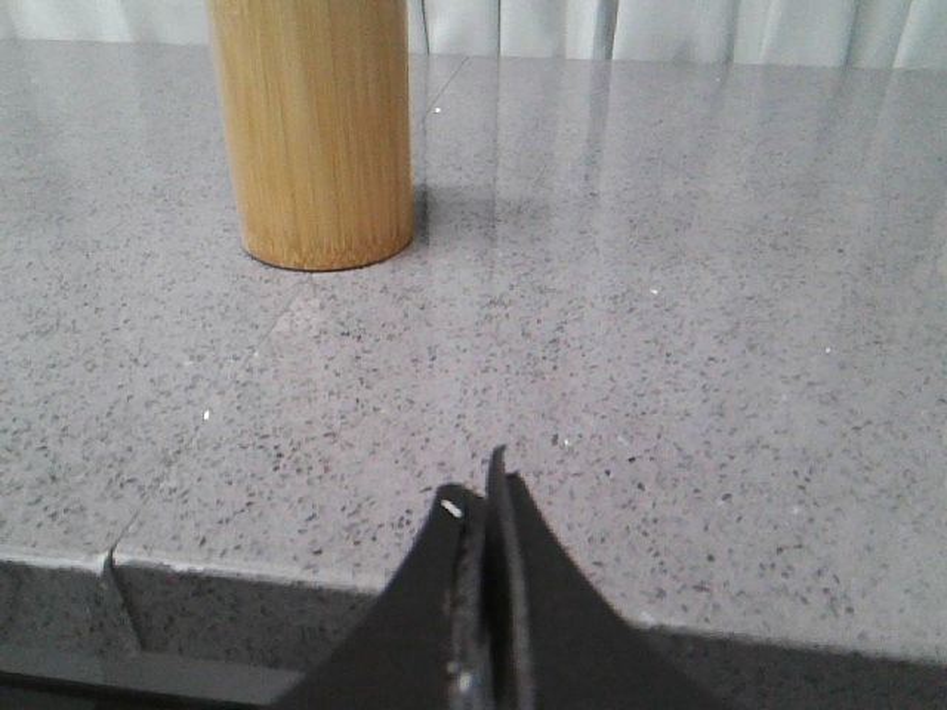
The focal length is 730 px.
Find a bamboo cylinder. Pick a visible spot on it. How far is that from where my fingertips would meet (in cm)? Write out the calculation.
Where the fingertips would meet: at (487, 537), depth: about 11.7 cm
Bamboo cylinder: at (311, 70), depth: about 27.9 cm
Ahead = object depth - fingertip depth = 27.9 - 11.7 = 16.2 cm
Right of the fingertips: about -6.3 cm
Down from the fingertips: about -13.4 cm
Total distance = sqrt(ahead^2 + right^2 + down^2) = sqrt(16.2^2 + (-6.3)^2 + (-13.4)^2) = 21.9 cm
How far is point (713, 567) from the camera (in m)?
0.184
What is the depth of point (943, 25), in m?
0.653
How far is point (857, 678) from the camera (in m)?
0.168
